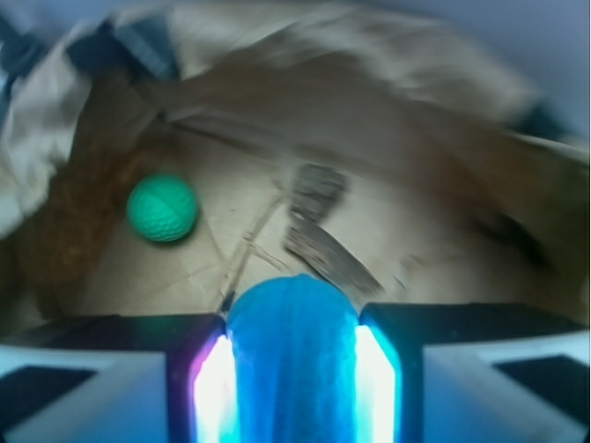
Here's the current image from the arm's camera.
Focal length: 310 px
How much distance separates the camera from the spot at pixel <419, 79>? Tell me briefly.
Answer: Roughly 0.117 metres.
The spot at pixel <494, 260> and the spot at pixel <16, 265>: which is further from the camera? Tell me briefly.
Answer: The spot at pixel <494, 260>.
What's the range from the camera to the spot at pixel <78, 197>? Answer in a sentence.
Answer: That's 0.180 metres.
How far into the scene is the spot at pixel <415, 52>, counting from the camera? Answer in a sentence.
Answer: I'd say 0.113 metres.
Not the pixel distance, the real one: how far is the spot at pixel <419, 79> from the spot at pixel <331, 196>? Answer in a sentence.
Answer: I get 0.078 metres.
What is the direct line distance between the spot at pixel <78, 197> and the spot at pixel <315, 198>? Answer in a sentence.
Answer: It's about 0.144 metres.
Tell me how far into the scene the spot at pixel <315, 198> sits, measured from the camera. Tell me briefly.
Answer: Estimated at 0.182 metres.
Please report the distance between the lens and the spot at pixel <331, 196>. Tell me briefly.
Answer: Maybe 0.179 metres.
